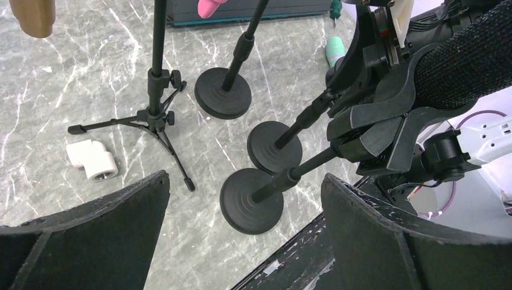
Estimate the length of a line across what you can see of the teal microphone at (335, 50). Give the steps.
Physical size ~ 4.5 cm
Endpoints: (326, 54), (344, 48)
Size in pixels = sqrt((344 - 326)**2 + (54 - 48)**2) = 19 px
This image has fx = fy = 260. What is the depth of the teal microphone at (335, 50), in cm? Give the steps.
Depth = focal length * physical size / size in pixels = 260 * 4.5 / 19 = 61.6 cm
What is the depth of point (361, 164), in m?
0.176
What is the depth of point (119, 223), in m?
0.094
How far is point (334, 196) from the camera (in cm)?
12.4
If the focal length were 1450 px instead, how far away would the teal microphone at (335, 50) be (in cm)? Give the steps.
Depth = focal length * physical size / size in pixels = 1450 * 4.5 / 19 = 343.4 cm
